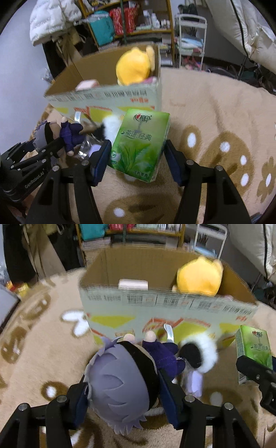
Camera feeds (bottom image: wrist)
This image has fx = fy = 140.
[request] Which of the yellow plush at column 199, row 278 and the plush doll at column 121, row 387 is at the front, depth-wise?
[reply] plush doll
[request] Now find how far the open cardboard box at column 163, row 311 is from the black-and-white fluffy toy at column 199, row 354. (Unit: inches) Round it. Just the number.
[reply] 3
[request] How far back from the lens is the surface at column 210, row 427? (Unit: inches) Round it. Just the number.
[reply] 6
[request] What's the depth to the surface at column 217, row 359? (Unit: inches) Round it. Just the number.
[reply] 9
